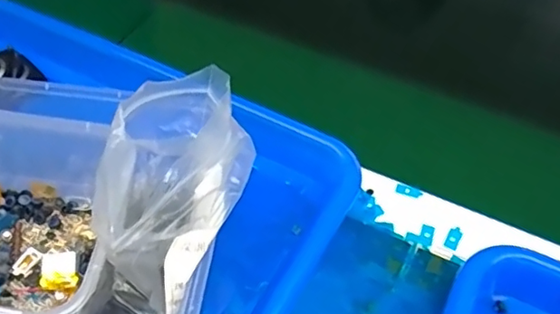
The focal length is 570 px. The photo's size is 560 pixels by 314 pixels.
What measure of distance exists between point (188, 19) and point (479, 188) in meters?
1.167

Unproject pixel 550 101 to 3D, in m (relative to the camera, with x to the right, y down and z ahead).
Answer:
(0.773, -0.157, 1.669)

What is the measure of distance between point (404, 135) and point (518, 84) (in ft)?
1.303

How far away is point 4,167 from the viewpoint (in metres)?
0.343

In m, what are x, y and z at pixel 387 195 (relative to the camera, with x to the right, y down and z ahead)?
(0.068, 0.024, 0.364)

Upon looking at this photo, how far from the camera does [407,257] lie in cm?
33.5

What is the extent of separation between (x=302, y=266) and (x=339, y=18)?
1.922 meters

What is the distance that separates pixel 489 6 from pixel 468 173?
53.1cm

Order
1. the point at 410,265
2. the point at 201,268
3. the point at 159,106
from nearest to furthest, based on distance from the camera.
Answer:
the point at 201,268
the point at 159,106
the point at 410,265

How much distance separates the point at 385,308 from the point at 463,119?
1.660 meters

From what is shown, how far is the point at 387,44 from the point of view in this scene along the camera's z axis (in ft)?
6.447

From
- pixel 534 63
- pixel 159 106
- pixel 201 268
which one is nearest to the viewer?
pixel 201 268

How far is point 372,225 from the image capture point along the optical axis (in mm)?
347

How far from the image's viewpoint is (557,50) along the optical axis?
1.632 meters

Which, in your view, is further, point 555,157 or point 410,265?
point 555,157

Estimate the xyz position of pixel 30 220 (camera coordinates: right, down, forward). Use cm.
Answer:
(-14.3, 3.6, 31.5)

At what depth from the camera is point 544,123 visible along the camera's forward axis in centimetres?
170.6

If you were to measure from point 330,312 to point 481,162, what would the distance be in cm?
169.3

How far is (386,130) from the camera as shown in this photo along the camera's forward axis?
200.2 centimetres

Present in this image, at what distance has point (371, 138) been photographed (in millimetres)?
2024

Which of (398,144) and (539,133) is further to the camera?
(398,144)

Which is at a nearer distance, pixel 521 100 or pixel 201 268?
pixel 201 268

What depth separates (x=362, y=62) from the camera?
2006 millimetres
